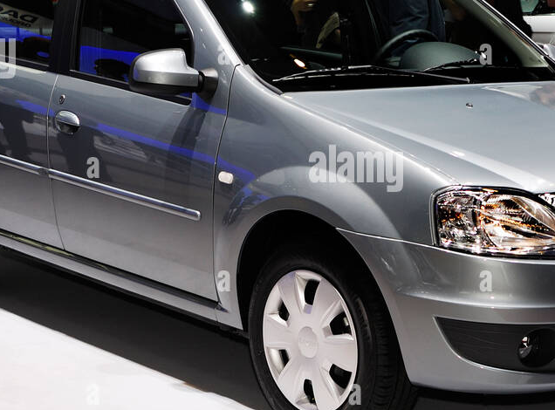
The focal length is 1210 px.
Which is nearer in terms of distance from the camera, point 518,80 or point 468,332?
point 468,332

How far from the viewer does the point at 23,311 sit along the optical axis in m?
5.64

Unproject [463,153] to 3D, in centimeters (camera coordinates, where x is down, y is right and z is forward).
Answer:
(-15, 56, 360)

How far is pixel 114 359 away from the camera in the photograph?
4.93 meters

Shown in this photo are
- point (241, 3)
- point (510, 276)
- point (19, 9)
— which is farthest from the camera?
point (19, 9)

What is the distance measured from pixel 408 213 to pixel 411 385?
0.56 metres

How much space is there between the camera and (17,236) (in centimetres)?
525

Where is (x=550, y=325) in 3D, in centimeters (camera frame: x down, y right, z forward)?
(35, 78, 342)

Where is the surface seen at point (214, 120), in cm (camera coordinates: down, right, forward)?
(-29, -21, 414)

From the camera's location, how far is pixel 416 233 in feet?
11.4

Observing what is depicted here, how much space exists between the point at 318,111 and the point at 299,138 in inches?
4.5

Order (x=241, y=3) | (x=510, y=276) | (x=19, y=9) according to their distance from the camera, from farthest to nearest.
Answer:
(x=19, y=9)
(x=241, y=3)
(x=510, y=276)

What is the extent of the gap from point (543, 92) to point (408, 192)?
1.09 meters

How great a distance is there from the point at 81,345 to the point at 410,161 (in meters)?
2.11

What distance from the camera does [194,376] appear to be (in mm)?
4724

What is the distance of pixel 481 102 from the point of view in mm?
4121

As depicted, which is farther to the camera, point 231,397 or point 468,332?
point 231,397

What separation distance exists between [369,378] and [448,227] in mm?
546

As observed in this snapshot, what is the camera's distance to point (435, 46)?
4.63m

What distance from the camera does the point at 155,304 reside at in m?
4.91

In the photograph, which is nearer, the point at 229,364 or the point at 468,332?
the point at 468,332

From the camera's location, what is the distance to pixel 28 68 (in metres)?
5.04

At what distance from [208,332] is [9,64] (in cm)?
142
